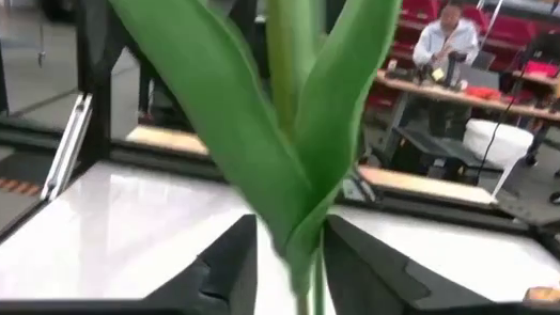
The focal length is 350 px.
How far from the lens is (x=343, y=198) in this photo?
54.9 cm

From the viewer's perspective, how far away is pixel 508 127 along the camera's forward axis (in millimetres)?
2653

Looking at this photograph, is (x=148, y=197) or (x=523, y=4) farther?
(x=523, y=4)

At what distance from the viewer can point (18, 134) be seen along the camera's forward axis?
52.1cm

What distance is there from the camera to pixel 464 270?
1.506 feet

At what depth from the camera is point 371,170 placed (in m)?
0.72

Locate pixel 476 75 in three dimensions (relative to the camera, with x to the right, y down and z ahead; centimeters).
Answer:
(167.2, -70.3, 306.8)

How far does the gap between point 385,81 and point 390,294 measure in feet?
9.91

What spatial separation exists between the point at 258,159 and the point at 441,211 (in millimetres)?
565

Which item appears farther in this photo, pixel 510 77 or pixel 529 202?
pixel 510 77

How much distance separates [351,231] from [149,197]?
1.382ft

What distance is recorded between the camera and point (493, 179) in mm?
2104

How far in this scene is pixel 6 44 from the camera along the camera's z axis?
142.62 inches

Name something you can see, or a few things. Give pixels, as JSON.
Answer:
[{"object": "flower stem", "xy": [302, 296]}]

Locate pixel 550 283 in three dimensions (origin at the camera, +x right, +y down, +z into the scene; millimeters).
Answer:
(362, 169, 476)

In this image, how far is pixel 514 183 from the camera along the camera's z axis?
3391mm

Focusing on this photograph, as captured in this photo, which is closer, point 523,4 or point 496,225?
point 496,225

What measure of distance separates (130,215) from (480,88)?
3.31 metres
